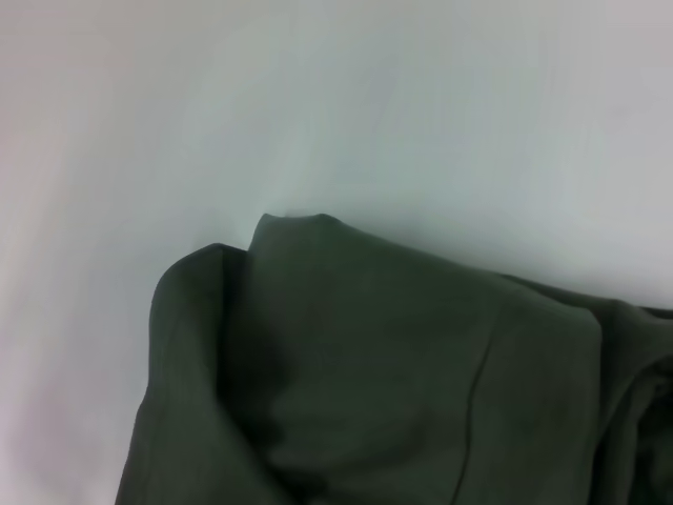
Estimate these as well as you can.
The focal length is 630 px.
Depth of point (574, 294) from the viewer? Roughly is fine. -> Approximately 27 cm
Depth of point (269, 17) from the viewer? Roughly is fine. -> Approximately 43 cm
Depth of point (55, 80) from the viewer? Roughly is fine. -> Approximately 52 cm
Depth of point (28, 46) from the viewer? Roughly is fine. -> Approximately 56 cm
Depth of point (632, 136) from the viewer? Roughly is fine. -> Approximately 29 cm
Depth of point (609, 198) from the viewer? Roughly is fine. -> Approximately 29 cm
